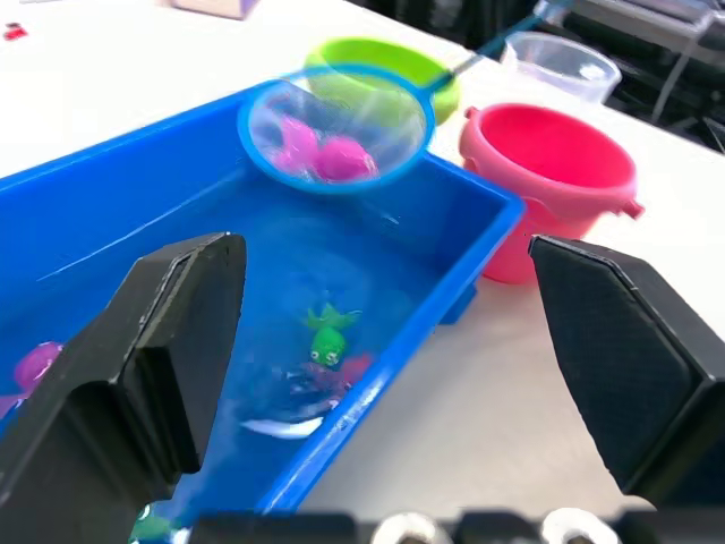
**Question:** distance from camera to pixel (687, 374) in cm? A rough figure will do.
**Answer:** 6

**Question:** distance from camera to pixel (569, 277) in cm? A rough figure will do.
**Answer:** 8

**Question:** distance from camera to pixel (326, 438) in cm? A rough figure will do.
**Answer:** 14

**Question:** distance from camera to pixel (448, 496) in cm? A rough figure will do.
**Answer:** 20

**Question:** distance from camera to pixel (389, 377) in cm? A rough figure will do.
**Answer:** 16

**Question:** distance from camera to pixel (452, 303) in cm? A rough figure will do.
**Answer:** 19

**Question:** Guess how far pixel (22, 376) is from the lens. Report lengths in cm. A rough figure will do.
**Answer:** 19

**Question:** Kindly provide the distance between pixel (687, 374) and pixel (22, 376). Report lengths in cm. A rough figure will do.
**Answer:** 23

